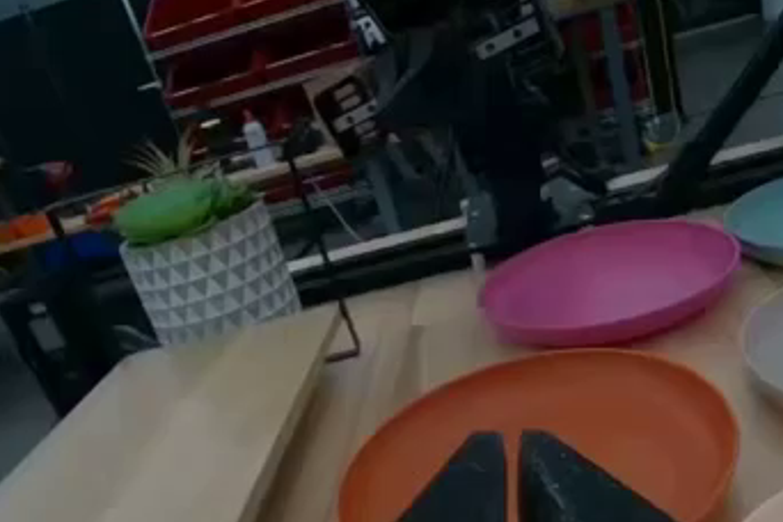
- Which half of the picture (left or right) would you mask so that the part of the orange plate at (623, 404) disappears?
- right
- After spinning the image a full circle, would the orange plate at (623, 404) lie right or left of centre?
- right
